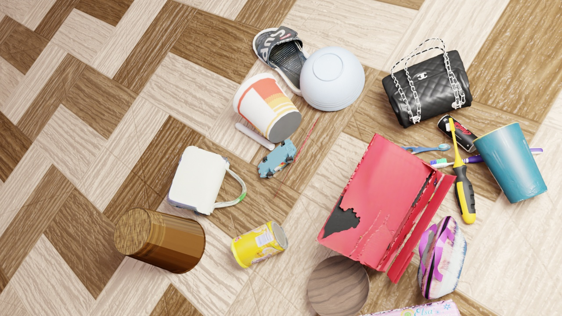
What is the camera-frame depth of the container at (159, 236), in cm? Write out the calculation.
Edge pixels: (116, 223), (203, 253)
True size parallel to the image plane ≈ 20.4 cm
Size in pixels = √((203 - 116)² + (253 - 223)²) = 92 px
Focal length ≈ 400 px
Distance = focal length × true size / size in pixels = 400 × 20.4 / 92 = 88.7 cm
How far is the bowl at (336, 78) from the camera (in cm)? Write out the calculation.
Edge pixels: (299, 78), (365, 78)
True size parallel to the image plane ≈ 14.5 cm
Size in pixels = 365 - 299 = 66 px
Distance = focal length × true size / size in pixels = 400 × 14.5 / 66 = 87.9 cm
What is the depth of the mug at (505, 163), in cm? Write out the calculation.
Edge pixels: (494, 130), (525, 200)
True size parallel to the image plane ≈ 12.9 cm
Size in pixels = √((525 - 494)² + (200 - 130)²) = 77 px
Distance = focal length × true size / size in pixels = 400 × 12.9 / 77 = 67.0 cm
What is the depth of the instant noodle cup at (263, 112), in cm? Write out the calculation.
Edge pixels: (242, 82), (292, 133)
True size parallel to the image plane ≈ 16.5 cm
Size in pixels = √((292 - 242)² + (133 - 82)²) = 71 px
Distance = focal length × true size / size in pixels = 400 × 16.5 / 71 = 93.0 cm
